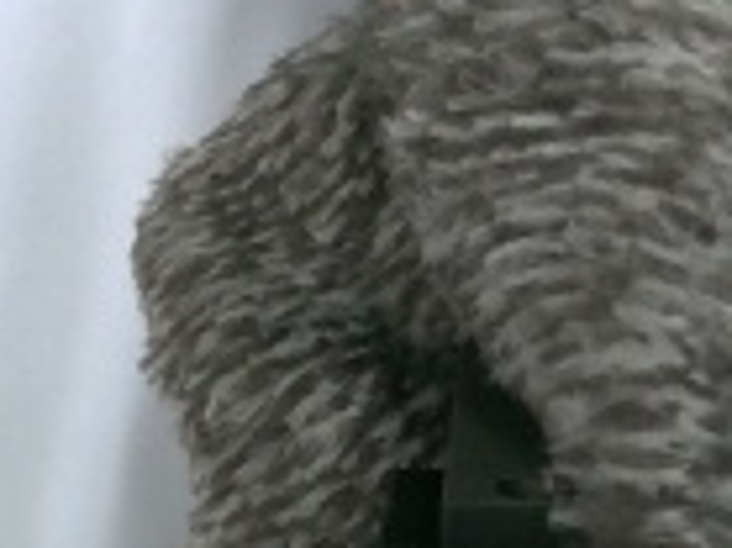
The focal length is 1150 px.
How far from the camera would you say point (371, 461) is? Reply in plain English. Point (371, 461) sits 9.7 cm from the camera.
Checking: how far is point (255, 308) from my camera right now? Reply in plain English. The distance between the lens and point (255, 308) is 10.2 cm.
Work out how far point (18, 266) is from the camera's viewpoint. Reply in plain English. In this image, the depth of point (18, 266) is roughly 20.0 cm.
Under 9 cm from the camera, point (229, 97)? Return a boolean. False
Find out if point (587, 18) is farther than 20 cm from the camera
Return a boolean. False
